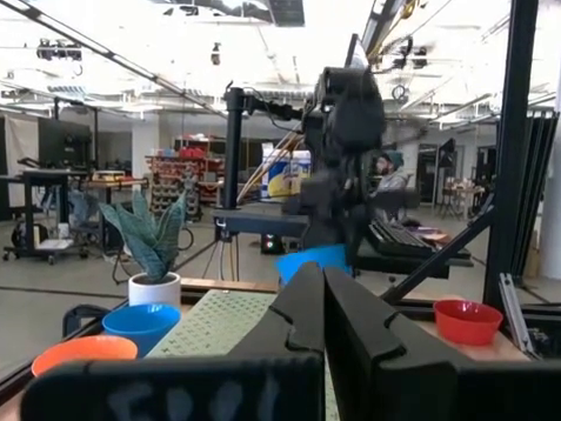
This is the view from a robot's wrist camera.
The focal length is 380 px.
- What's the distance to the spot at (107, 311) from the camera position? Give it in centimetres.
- 67.6cm
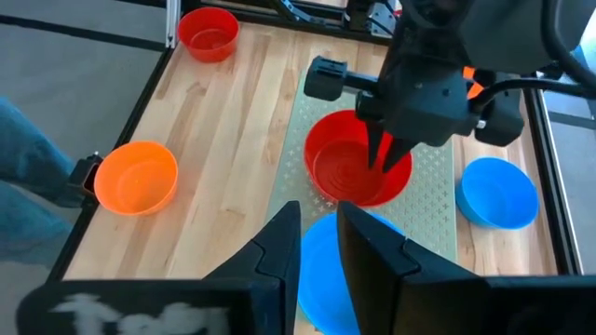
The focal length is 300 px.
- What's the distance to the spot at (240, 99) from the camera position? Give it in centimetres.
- 57.4cm
